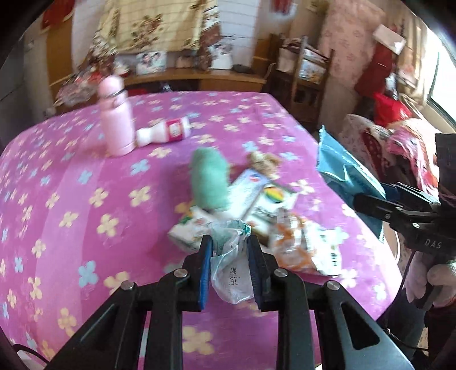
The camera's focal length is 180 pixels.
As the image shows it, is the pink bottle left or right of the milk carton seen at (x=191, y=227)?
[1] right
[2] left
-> [2] left
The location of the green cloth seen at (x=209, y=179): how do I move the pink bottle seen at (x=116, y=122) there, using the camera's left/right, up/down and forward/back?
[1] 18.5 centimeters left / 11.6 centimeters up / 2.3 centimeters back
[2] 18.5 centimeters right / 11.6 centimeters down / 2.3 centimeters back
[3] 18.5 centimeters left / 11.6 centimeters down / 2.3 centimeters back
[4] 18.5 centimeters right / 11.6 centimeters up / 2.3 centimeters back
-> [2] 18.5 centimeters right / 11.6 centimeters down / 2.3 centimeters back
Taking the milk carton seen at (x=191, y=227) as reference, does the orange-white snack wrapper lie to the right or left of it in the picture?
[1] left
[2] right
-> [2] right
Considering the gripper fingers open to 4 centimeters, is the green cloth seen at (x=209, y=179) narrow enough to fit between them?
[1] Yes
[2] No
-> [2] No
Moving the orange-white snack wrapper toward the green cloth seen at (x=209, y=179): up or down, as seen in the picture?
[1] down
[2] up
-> [2] up
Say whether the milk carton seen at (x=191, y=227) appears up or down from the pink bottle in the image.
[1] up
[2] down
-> [2] down
